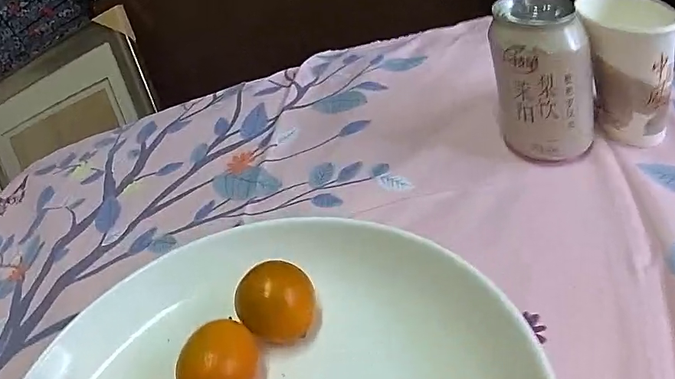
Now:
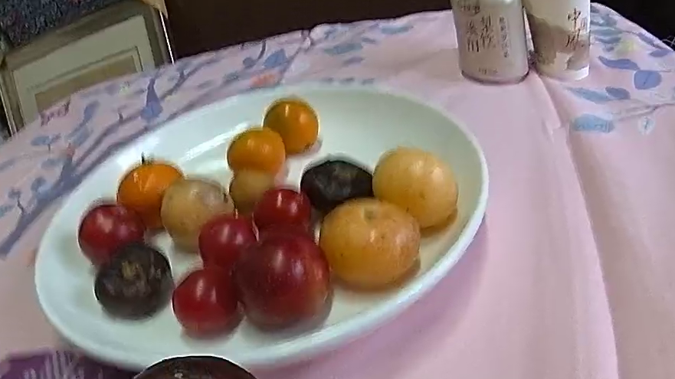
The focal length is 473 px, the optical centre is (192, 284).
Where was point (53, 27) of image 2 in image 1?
[18, 64]
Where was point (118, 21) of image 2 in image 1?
[84, 51]
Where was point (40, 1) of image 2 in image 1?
[1, 37]
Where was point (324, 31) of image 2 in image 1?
[313, 67]
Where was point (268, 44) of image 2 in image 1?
[244, 95]
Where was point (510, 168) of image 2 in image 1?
[590, 369]
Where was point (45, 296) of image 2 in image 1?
out of view
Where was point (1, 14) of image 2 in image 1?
out of view
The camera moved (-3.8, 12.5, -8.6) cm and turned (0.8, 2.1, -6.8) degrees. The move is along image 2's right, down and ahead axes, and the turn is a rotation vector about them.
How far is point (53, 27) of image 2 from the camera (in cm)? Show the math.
In image 1: (18, 64)
Lens distortion: too large to triangulate
Estimated depth ≈ 134.0 cm
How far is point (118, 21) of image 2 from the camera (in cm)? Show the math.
In image 1: (84, 51)
Lens distortion: too large to triangulate
Estimated depth ≈ 113.6 cm
